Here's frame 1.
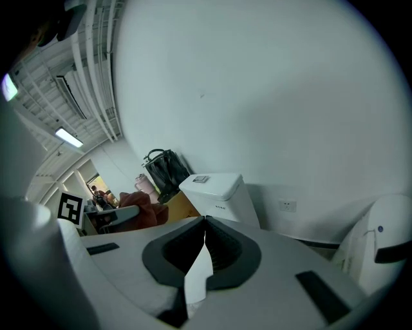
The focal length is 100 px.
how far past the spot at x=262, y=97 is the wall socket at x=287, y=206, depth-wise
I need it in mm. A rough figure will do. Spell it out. one hundred forty-two millimetres
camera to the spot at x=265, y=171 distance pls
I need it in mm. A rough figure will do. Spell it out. three hundred seventy-three millimetres
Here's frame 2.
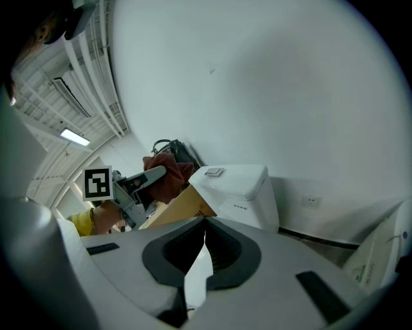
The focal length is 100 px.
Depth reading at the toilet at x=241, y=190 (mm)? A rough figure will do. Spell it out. two hundred twenty-five millimetres
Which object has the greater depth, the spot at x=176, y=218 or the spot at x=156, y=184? the spot at x=176, y=218
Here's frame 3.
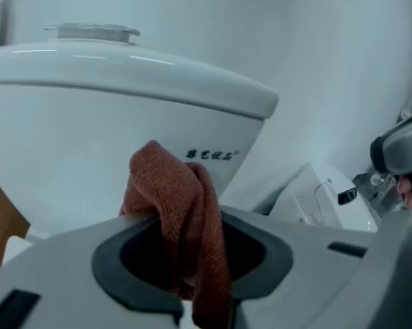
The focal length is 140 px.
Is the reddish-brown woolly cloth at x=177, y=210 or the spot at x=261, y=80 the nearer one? the reddish-brown woolly cloth at x=177, y=210
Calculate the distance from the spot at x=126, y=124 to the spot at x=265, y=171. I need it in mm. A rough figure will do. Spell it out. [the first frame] two thousand five hundred thirty-four millimetres
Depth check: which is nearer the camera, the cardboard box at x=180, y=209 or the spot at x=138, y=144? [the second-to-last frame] the cardboard box at x=180, y=209
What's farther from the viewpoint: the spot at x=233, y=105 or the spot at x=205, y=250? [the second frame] the spot at x=205, y=250
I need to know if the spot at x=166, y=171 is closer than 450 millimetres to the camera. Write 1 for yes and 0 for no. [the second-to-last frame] 1
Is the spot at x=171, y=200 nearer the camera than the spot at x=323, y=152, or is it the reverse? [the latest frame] the spot at x=171, y=200
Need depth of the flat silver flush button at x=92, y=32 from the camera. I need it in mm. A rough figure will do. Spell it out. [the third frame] sixty-four millimetres
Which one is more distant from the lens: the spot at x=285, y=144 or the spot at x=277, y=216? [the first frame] the spot at x=277, y=216
